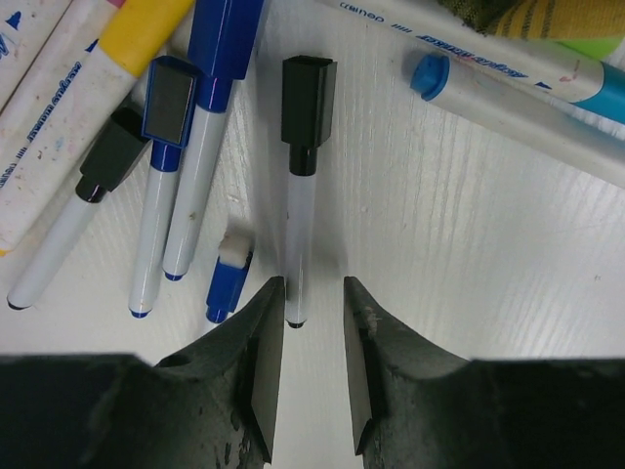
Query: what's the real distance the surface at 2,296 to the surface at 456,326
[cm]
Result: 19.6 centimetres
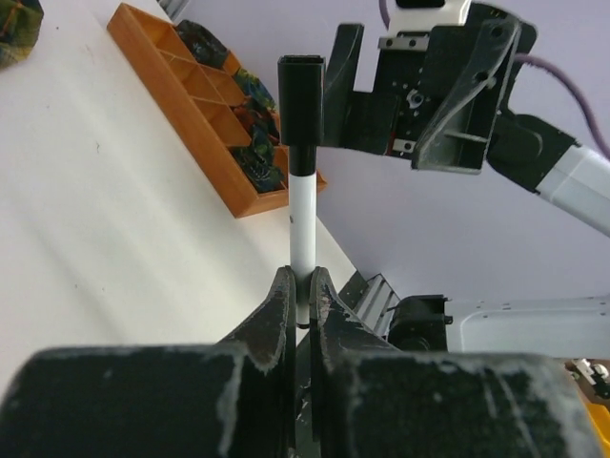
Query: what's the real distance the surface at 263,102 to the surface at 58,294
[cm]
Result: 52.3 centimetres
